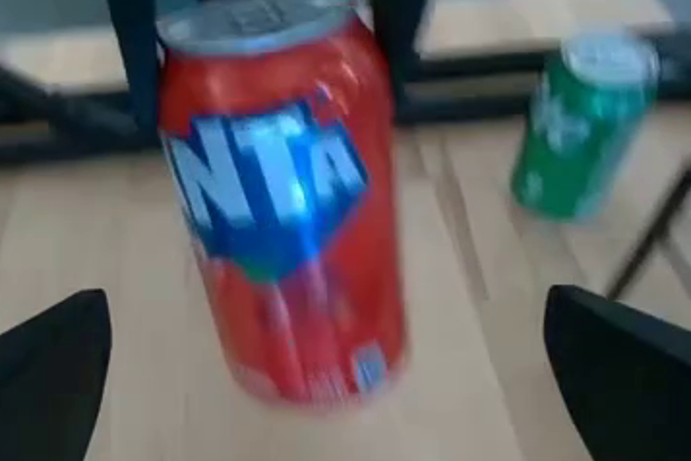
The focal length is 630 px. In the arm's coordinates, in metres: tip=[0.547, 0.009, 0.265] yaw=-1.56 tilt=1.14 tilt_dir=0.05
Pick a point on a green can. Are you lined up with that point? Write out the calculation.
Green can: pixel (595, 97)
Going straight down, the gripper lands: below the image
Offset right in the image ~ 0.174 m
Offset up in the image ~ 0.245 m
Image right, in the arm's axes = (cos(yaw), sin(yaw)) = (cos(-1.56), sin(-1.56)) = (0.011, -1.000)
Image up, in the arm's axes = (-sin(yaw), cos(yaw)) = (1.000, 0.011)
Move = offset right * image right + offset up * image up = 0.174 * (0.011, -1.000) + 0.245 * (1.000, 0.011) = (0.247, -0.171) m
Goal = tip + move = (0.547, 0.009) + (0.247, -0.171) = (0.794, -0.162) m
Distance to move = sqrt(0.247**2 + (-0.171)**2) = 0.300 m
Lined up (within 0.02 m)? 0.300 >= 0.02, so no
